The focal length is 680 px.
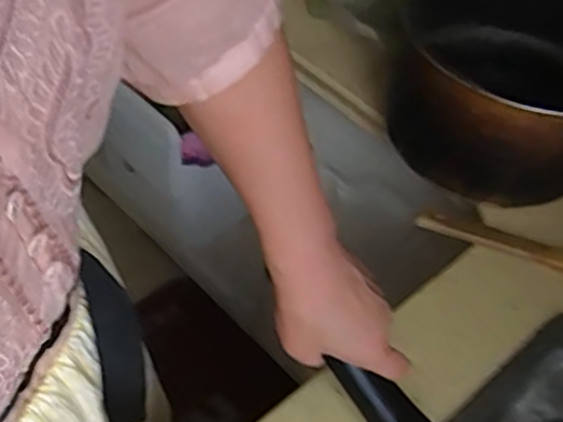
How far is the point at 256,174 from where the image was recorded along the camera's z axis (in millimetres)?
415

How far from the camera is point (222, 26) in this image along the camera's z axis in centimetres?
34.4

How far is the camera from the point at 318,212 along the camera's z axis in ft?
1.42

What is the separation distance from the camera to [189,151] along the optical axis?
0.86 m

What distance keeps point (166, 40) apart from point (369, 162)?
0.55 meters

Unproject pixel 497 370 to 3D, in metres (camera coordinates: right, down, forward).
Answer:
(0.170, 0.130, 0.555)

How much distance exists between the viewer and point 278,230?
0.42m

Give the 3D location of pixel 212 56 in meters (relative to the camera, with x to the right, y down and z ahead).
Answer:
(-0.037, -0.076, 0.356)

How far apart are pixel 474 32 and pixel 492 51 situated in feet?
0.09

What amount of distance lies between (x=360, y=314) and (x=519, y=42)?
0.43 meters

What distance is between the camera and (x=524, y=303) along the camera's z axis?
59.6 centimetres

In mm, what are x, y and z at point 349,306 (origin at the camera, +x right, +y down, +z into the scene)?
(42, 64, 448)

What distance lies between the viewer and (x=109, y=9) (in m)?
0.30

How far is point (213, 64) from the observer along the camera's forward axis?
370mm

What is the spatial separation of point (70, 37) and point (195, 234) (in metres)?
0.77

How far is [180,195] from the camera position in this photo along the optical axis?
35.79 inches

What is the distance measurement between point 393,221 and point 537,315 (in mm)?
293
